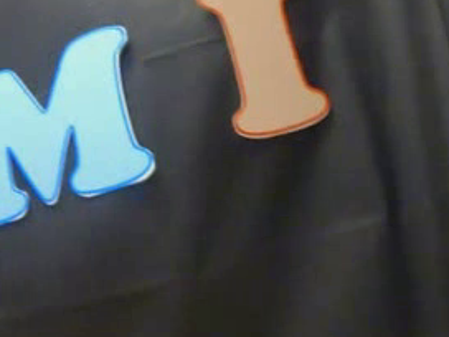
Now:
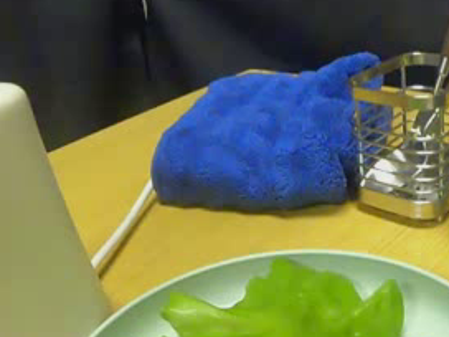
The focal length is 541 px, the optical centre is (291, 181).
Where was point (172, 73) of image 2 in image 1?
hidden
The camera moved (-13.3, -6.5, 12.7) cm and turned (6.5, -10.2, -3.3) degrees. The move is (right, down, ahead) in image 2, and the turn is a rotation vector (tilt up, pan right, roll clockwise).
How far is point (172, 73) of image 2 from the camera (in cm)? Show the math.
Same point in image 1: hidden, so can't triangulate
Depth: about 106.3 cm
